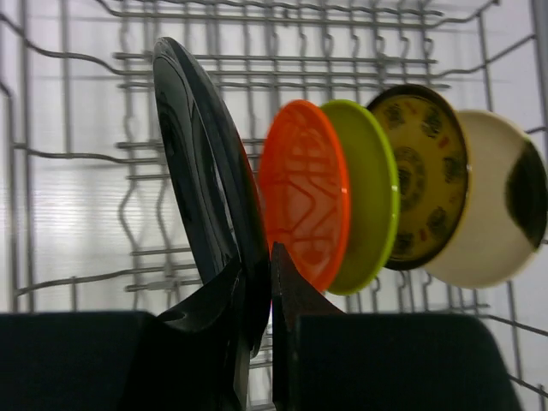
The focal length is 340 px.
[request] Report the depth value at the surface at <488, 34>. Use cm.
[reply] 38.8cm
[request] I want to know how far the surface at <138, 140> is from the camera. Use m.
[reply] 0.315m
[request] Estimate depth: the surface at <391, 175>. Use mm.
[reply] 201mm
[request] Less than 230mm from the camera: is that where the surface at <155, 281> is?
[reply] no
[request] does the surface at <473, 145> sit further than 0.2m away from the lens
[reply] yes
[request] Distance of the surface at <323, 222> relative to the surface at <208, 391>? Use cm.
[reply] 16.5cm
